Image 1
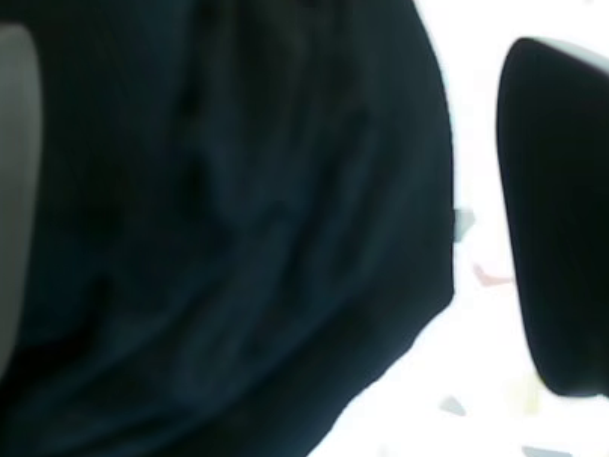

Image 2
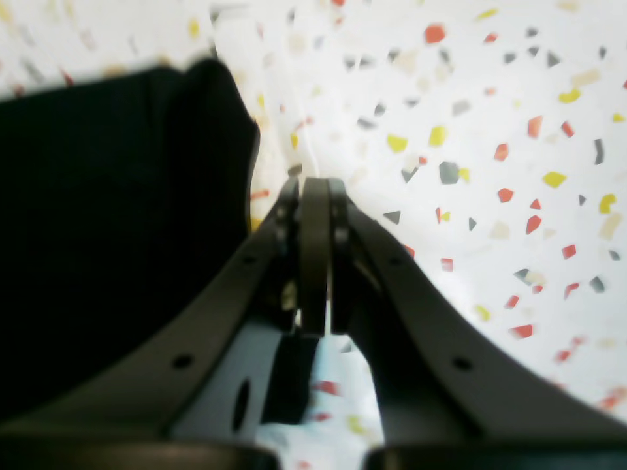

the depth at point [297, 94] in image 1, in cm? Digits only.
18.0

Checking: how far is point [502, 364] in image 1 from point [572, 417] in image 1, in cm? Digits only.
2.5

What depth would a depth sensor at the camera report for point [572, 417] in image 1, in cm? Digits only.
22.7

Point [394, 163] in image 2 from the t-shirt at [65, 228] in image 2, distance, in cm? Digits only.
20.6

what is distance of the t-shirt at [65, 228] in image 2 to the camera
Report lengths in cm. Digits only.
22.2

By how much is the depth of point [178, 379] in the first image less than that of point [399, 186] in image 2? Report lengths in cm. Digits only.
3.0

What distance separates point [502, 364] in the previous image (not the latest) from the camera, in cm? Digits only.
22.1

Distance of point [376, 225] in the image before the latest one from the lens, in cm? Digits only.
19.7

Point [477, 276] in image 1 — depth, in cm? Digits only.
21.5

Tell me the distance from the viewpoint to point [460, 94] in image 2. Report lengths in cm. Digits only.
21.1

